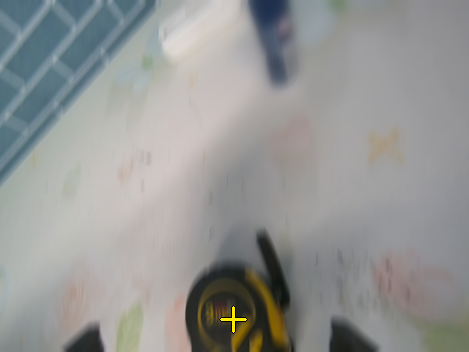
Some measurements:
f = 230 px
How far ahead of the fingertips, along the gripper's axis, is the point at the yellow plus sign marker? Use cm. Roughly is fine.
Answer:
4 cm
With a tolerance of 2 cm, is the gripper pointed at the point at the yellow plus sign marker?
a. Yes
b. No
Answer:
b.
